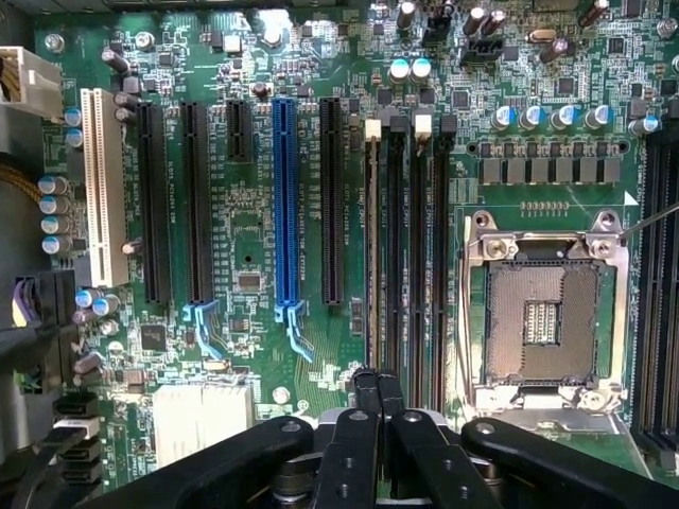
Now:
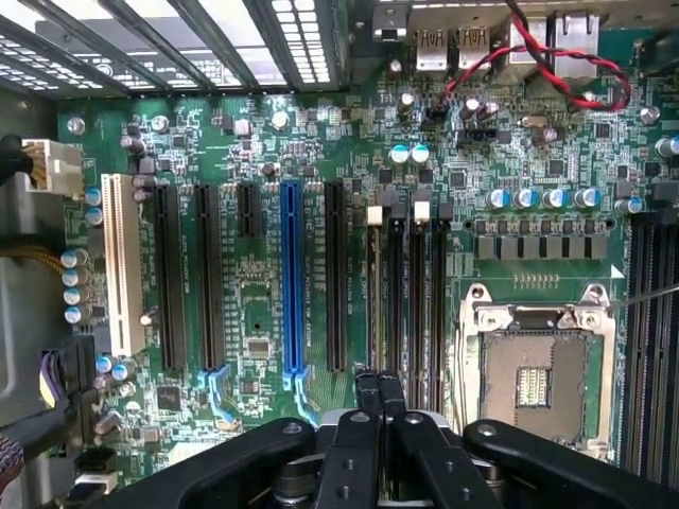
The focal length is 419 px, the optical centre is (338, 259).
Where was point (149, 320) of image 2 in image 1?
[131, 249]
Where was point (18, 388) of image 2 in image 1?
out of view
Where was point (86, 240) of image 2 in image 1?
[66, 166]
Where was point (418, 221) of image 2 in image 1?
[419, 135]
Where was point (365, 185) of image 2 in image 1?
[363, 105]
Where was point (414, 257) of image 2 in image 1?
[415, 181]
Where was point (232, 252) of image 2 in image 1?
[222, 179]
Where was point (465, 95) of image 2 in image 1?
[469, 8]
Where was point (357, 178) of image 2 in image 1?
[354, 98]
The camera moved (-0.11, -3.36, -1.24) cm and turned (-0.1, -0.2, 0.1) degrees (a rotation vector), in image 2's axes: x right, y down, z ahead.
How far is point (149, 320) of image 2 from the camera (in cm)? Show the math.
In image 1: (131, 249)
Lens distortion: small
With the camera's turn undone = (131, 249) rotated by (0.1, 0.2, -0.1) degrees = (133, 249)
Shift in y = 249 - 320 = -71 px
Pixels from centre = 249 - 259 = -10 px
Depth = (focal length * move down - pixels from centre * move ahead) / shift = (419 * (-3.36) - (-10) * (-1.24)) / (-71) = (-1407.84 - 12.4) / (-71) = -1420.24 / (-71) = 20.0 cm
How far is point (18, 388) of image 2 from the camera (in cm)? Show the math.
In image 1: out of view, so can't triangulate
Depth: about 18.6 cm
